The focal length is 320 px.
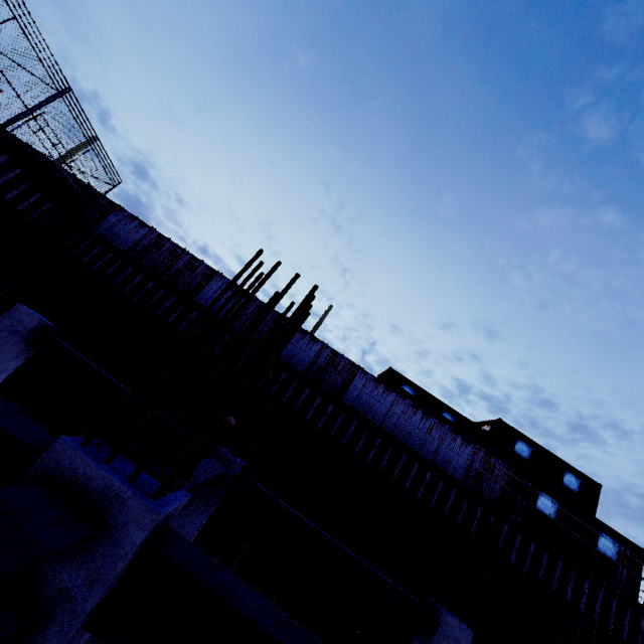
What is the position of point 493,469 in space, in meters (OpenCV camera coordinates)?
(7.37, 6.33, 13.83)

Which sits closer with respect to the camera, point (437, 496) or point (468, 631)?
point (468, 631)

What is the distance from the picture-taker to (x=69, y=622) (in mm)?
1294

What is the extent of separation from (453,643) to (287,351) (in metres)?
10.5

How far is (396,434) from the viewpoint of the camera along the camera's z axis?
45.2 feet

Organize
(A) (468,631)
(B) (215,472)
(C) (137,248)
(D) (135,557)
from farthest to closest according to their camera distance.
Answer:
(C) (137,248)
(A) (468,631)
(B) (215,472)
(D) (135,557)

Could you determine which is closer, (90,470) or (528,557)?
(90,470)

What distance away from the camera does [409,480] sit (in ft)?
35.5

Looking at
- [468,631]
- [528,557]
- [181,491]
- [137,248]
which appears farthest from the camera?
[137,248]

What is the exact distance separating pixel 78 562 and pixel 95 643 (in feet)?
18.9

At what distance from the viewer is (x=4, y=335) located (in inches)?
247

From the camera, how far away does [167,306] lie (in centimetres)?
1176

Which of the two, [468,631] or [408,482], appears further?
[408,482]

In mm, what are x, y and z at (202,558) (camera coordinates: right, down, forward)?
(-636, 1265, 1719)

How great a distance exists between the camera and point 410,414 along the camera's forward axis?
46.5 ft

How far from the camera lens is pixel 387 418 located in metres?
13.9

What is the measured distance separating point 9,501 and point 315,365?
13.3 meters

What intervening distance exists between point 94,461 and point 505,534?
1327 centimetres

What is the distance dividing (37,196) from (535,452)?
80.0 ft

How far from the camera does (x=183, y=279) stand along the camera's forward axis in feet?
48.8

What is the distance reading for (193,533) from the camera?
5566 mm

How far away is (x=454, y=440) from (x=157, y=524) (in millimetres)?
14697

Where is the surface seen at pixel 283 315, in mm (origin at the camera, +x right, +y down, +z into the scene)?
(-296, -50, 2457)
